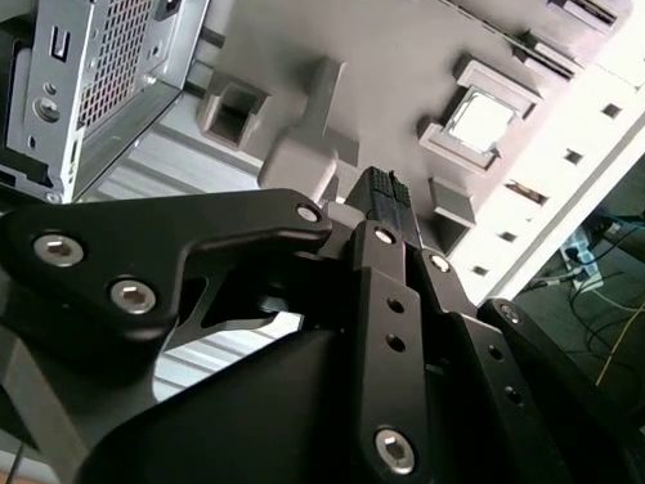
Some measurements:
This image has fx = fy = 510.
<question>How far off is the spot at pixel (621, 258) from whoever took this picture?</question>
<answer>Approximately 52.8 inches.</answer>
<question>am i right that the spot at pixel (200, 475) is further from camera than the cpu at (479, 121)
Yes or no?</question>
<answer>No.</answer>
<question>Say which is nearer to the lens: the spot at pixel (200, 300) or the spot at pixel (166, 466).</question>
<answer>The spot at pixel (166, 466).</answer>
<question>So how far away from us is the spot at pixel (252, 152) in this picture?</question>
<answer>Approximately 14.9 inches.</answer>
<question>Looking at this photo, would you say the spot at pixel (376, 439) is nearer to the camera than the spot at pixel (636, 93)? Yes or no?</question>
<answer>Yes.</answer>
